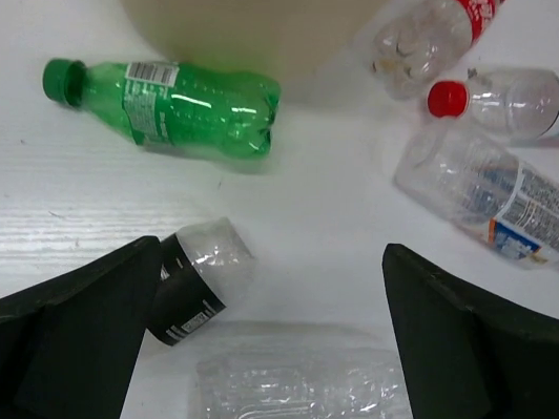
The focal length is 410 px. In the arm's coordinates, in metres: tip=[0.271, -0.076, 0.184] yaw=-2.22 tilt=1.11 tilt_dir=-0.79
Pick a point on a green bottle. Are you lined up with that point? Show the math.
Green bottle: pixel (178, 104)
Where the gripper would land, going straight down: (222, 265)
Gap right in the picture ≈ -0.034 m
Gap up in the picture ≈ 0.098 m
Picture right, in the arm's axes = (cos(yaw), sin(yaw)) = (cos(-2.22), sin(-2.22)) = (-0.605, -0.797)
Picture up, in the arm's axes = (-sin(yaw), cos(yaw)) = (0.797, -0.605)
Move = gap right × picture right + gap up × picture up = -0.034 × (-0.605, -0.797) + 0.098 × (0.797, -0.605) = (0.099, -0.032) m
New position = tip + move = (0.271, -0.076) + (0.099, -0.032) = (0.370, -0.108) m
Distance to move = √(0.099² + (-0.032)²) = 0.104 m
Lined up (within 0.02 m)? 0.104 ≥ 0.02, so no
